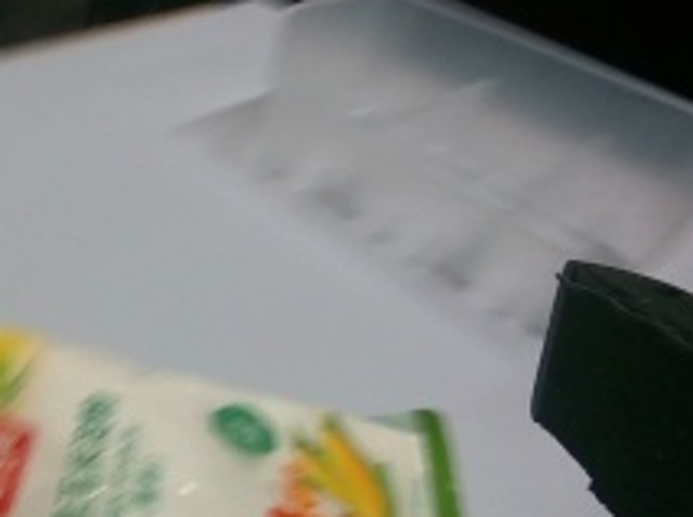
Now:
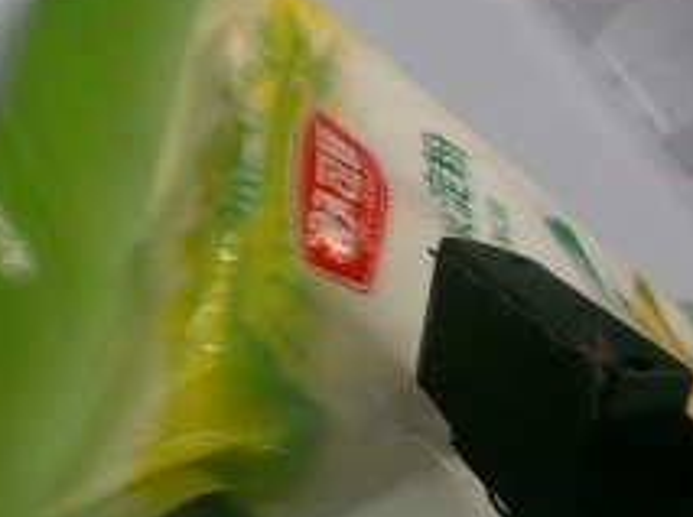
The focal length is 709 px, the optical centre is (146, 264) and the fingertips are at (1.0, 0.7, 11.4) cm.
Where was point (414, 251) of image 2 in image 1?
[38, 490]
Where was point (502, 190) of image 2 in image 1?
[149, 408]
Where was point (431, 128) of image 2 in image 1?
[93, 392]
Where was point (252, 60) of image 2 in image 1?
out of view
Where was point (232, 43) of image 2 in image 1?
out of view
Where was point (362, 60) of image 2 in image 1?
[53, 362]
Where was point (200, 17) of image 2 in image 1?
out of view
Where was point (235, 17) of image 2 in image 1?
out of view
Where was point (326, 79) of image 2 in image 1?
[14, 391]
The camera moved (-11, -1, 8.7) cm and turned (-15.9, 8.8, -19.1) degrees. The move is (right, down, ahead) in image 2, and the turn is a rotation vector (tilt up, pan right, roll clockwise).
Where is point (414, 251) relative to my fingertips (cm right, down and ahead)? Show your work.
Same point in image 1: (38, 490)
Lens distortion: small
With the camera's turn undone = (38, 490) rotated by (15.9, -8.8, 19.1) degrees = (-106, 229)
Shift in x = -106 - 414 = -520 px
Pixels from centre = -106 - 146 = -252 px
Depth = (focal length * move right - pixels from centre * move ahead) / shift = (709 * (-11) - (-252) * 8.7) / (-520) = (-7799 - (-2192.4)) / (-520) = -5606.6 / (-520) = 10.8 cm
Right of the camera = (x - centre x) * depth / focal length = (414 - 146) * 10.8 / 709 = 4.1 cm
Down from the camera = (y - centre y) * depth / focal length = (251 - 264) * 10.8 / 709 = -0.2 cm
From the fingertips = (right, down, depth) - fingertips = (4.1, -0.2, 10.8) - (1.0, 0.7, 11.4) = (3.1, -0.9, -0.6) cm
Between the fingers? maybe
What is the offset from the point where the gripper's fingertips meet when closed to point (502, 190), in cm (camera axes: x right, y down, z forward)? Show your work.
Same point in image 1: (149, 408)
Lens distortion: small
With the camera's turn undone = (149, 408) rotated by (15.9, -8.8, 19.1) degrees = (27, 188)
Shift in x = 27 - 502 = -475 px
Pixels from centre = 27 - 146 = -119 px
Depth = (focal length * move right - pixels from centre * move ahead) / shift = (709 * (-11) - (-119) * 8.7) / (-475) = (-7799 - (-1035.3)) / (-475) = -6763.7 / (-475) = 14.2 cm
Right of the camera = (x - centre x) * depth / focal length = (502 - 146) * 14.2 / 709 = 7.1 cm
Down from the camera = (y - centre y) * depth / focal length = (190 - 264) * 14.2 / 709 = -1.5 cm
From the fingertips = (right, down, depth) - fingertips = (7.1, -1.5, 14.2) - (1.0, 0.7, 11.4) = (6.1, -2.2, 2.8) cm
Between the fingers? no
